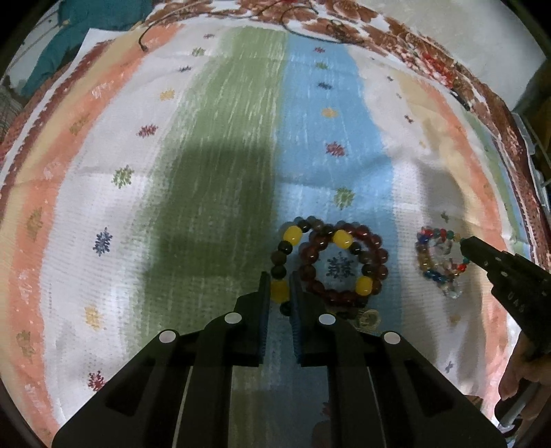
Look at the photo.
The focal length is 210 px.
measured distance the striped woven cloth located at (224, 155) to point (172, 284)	11.0 centimeters.
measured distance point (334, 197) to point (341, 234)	3.5 centimeters.
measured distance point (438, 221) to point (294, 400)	22.0 centimeters.
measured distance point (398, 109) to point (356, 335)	32.3 centimeters.
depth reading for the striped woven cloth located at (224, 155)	16.7 centimeters.
